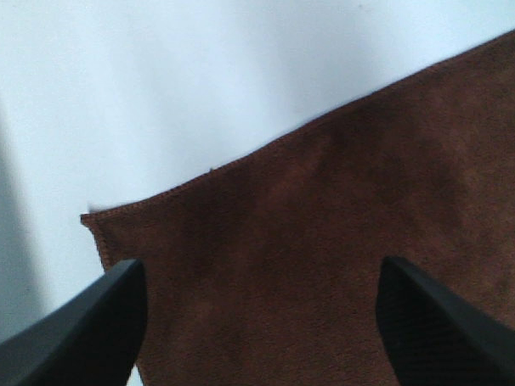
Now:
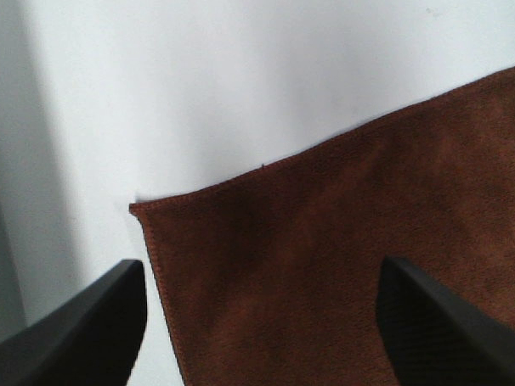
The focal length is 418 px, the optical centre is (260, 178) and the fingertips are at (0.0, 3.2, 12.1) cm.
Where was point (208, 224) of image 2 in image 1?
[159, 231]
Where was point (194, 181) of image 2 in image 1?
[144, 188]
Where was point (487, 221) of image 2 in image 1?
[435, 212]
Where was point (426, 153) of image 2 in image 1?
[368, 148]
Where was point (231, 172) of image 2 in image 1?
[181, 178]
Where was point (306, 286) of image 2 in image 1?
[260, 287]
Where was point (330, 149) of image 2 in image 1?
[274, 149]
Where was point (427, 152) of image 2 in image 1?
[370, 146]
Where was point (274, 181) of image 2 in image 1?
[222, 184]
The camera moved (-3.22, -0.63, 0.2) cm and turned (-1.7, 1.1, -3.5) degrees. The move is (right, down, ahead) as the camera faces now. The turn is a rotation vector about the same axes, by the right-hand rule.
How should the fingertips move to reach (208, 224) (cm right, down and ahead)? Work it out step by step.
Match in image 1: (159, 231)
Lens distortion: small
Corrected for the turn = (159, 231) rotated by (1.7, -1.1, 3.5) degrees = (148, 212)
Parallax in x = 148 - 208 = -60 px
Pixels from centre = 148 - 260 = -112 px
Depth = (focal length × move right - pixels from centre × move ahead) / parallax = (418 × (-3.22) - (-112) × 0.2) / (-60) = (-1345.96 - (-22.4)) / (-60) = -1323.56 / (-60) = 22.1 cm
Right of the camera = (x - centre x) × depth / focal length = (208 - 260) × 22.1 / 418 = -2.7 cm
Down from the camera = (y - centre y) × depth / focal length = (224 - 178) × 22.1 / 418 = 2.4 cm
From the fingertips = (right, down, depth) - fingertips = (-2.7, 2.4, 22.1) - (0.0, 3.2, 12.1) = (-2.7, -0.8, 10.0) cm
Is that point where the fingertips would close? no
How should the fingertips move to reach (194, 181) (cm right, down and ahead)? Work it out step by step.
Match in image 1: (144, 188)
Lens distortion: small
Corrected for the turn = (144, 188) rotated by (1.7, -1.1, 3.5) degrees = (135, 168)
Parallax in x = 135 - 194 = -59 px
Pixels from centre = 135 - 260 = -125 px
Depth = (focal length × move right - pixels from centre × move ahead) / parallax = (418 × (-3.22) - (-125) × 0.2) / (-59) = (-1345.96 - (-25)) / (-59) = -1320.96 / (-59) = 22.4 cm
Right of the camera = (x - centre x) × depth / focal length = (194 - 260) × 22.4 / 418 = -3.5 cm
Down from the camera = (y - centre y) × depth / focal length = (181 - 178) × 22.4 / 418 = 0.2 cm
From the fingertips = (right, down, depth) - fingertips = (-3.5, 0.2, 22.4) - (0.0, 3.2, 12.1) = (-3.5, -3.0, 10.3) cm
Is that point where the fingertips would close? no
